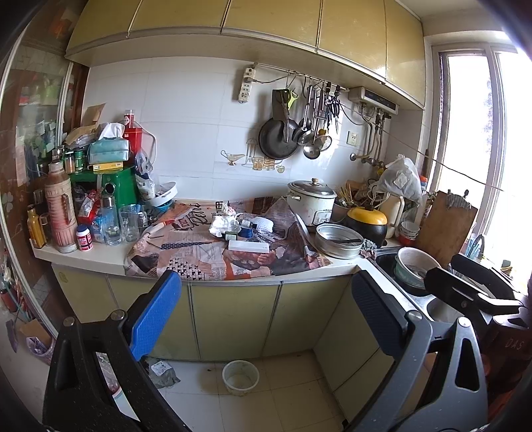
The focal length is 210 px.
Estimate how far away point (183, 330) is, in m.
0.75
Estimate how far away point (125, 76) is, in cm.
71.7
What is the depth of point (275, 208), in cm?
104.6
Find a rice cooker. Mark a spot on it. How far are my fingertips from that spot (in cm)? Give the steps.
Where the fingertips would meet: at (266, 268), depth ~ 13.1 cm
Rice cooker: at (311, 200), depth ~ 93.0 cm
Ahead = object depth - fingertip depth = 93.0 - 13.1 = 79.9 cm
Right of the fingertips ~ 20.7 cm
Down from the fingertips ~ -10.1 cm
Total distance = sqrt(ahead**2 + right**2 + down**2) = sqrt(79.9**2 + 20.7**2 + (-10.1)**2) = 83.2 cm
